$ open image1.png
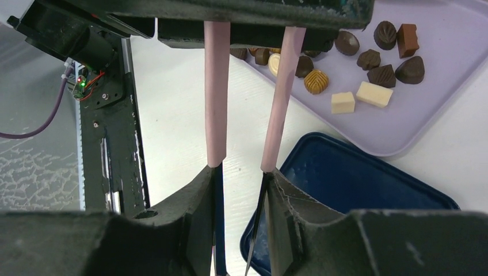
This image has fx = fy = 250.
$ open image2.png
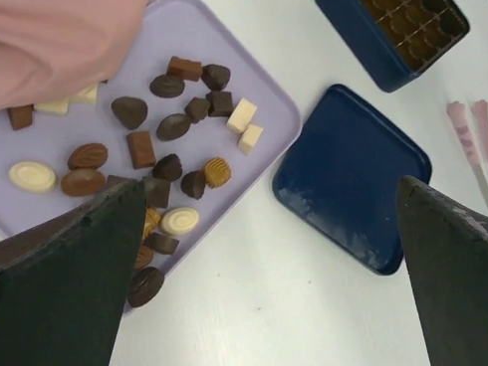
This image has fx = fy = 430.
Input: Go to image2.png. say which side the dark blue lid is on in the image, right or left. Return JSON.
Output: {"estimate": "right"}
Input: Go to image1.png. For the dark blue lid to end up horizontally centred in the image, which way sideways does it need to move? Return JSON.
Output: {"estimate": "left"}
